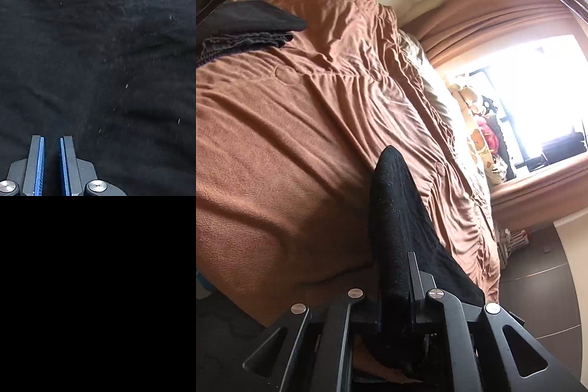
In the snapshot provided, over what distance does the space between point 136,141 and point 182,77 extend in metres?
0.046

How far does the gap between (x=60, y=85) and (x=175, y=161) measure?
8.2cm

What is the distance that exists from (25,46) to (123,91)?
0.074m

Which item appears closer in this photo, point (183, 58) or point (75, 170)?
point (75, 170)

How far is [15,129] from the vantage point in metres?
0.129

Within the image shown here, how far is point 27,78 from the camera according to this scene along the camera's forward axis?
144mm

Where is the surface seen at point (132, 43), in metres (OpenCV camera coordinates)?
(0.024, -0.035, 0.151)

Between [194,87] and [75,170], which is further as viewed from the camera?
[194,87]

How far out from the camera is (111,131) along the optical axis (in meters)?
0.131

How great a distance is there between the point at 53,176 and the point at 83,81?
6.0 cm

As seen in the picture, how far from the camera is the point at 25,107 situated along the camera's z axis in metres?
0.136

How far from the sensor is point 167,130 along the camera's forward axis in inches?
4.82

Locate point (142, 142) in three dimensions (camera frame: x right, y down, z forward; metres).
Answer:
(0.025, 0.024, 0.124)

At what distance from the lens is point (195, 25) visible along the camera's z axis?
0.462ft

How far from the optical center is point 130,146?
124 mm

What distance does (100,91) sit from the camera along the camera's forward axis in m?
0.143

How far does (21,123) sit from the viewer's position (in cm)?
13.1

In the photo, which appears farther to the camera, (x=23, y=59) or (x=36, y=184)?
(x=23, y=59)

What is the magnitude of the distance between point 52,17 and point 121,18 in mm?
51

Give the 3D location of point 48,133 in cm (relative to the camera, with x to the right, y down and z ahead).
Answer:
(-2.8, 2.0, 13.0)

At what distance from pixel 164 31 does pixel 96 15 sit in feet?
0.162
